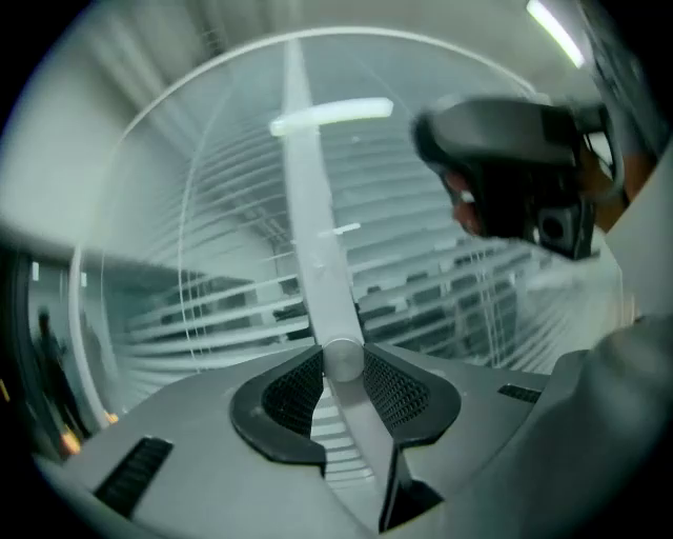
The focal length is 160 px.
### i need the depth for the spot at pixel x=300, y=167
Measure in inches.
The spot at pixel x=300, y=167 sits about 5.0 inches away.

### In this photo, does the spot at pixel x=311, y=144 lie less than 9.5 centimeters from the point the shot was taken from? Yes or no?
No.

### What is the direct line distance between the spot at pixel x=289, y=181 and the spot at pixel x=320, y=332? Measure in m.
Estimated: 0.125 meters.

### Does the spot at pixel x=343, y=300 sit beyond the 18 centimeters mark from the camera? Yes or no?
No.

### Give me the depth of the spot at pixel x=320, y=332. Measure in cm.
It's 10.5 centimeters away.

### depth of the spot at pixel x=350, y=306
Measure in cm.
10.8 centimeters, roughly.

